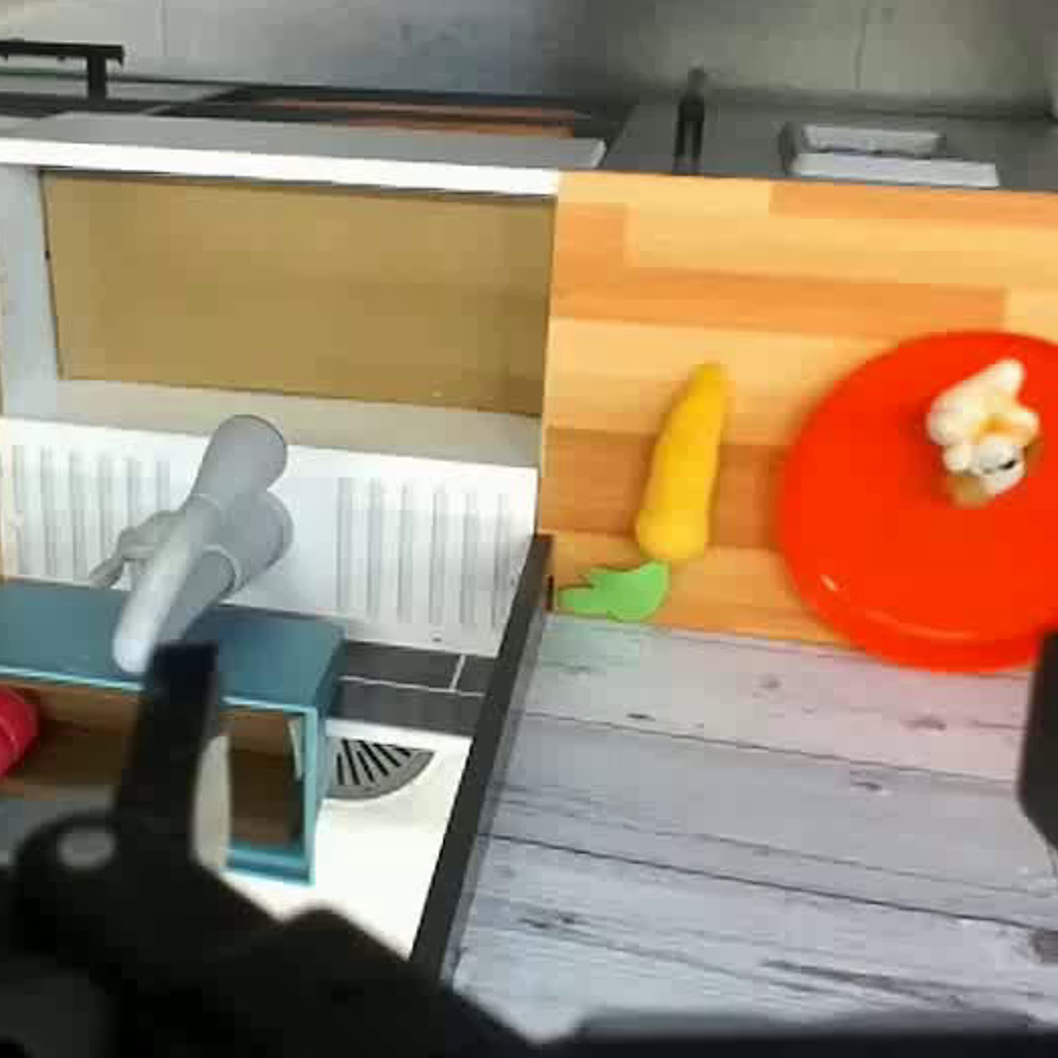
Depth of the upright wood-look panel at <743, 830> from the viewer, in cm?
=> It's 66.1 centimetres away.
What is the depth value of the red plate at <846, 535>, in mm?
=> 787 millimetres from the camera.
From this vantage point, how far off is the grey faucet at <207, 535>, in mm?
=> Depth: 728 millimetres.
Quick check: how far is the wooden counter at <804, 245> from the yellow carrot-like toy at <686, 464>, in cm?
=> About 12.5 centimetres apart.
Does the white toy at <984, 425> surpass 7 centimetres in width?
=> no
